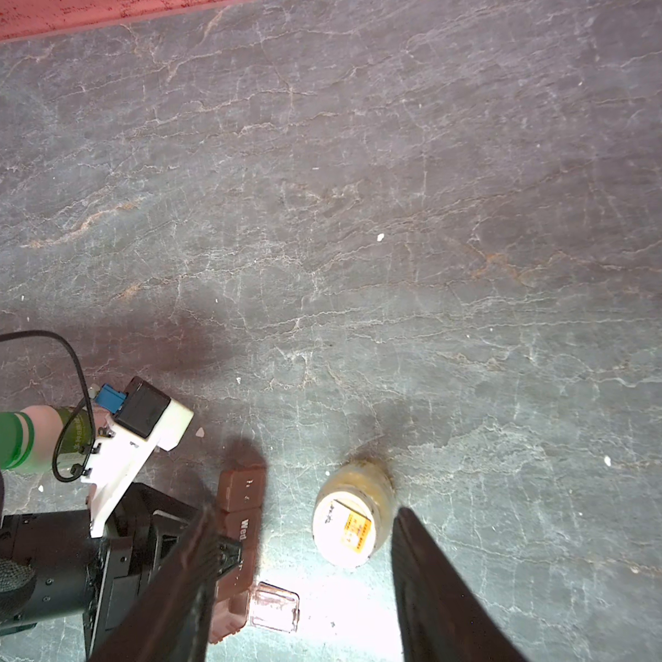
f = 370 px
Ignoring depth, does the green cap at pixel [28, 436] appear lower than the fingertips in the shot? Nope.
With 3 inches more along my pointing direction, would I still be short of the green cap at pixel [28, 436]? Yep
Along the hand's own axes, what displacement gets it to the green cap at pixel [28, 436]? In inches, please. It's 8.0 inches left, 4.5 inches down and 6.2 inches forward in the gripper's frame.
